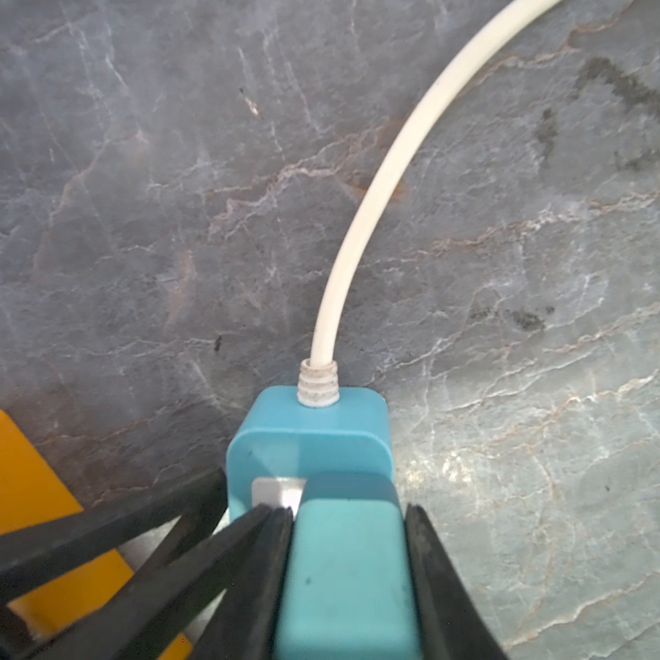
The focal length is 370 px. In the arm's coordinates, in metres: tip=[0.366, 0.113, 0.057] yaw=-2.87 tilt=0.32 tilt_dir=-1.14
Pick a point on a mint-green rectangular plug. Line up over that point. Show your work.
Mint-green rectangular plug: pixel (348, 570)
Where the gripper would land: (340, 530)
Gap right in the image ≈ 0.003 m
Gap up in the image ≈ 0.006 m, ignoring height (the point only appears below the landing spot because of the viewpoint)
Image right, in the arm's axes = (cos(yaw), sin(yaw)) = (cos(-2.87), sin(-2.87)) = (-0.963, -0.268)
Image up, in the arm's axes = (-sin(yaw), cos(yaw)) = (0.268, -0.963)
Move = gap right × image right + gap up × image up = 0.003 × (-0.963, -0.268) + 0.006 × (0.268, -0.963) = (-0.001, -0.007) m
Target = tip + move = (0.366, 0.113) + (-0.001, -0.007) = (0.365, 0.106) m
Length of the move = √((-0.001)² + (-0.007)²) = 0.007 m
Lined up before moving (within 0.02 m)? 0.007 < 0.02, so yes
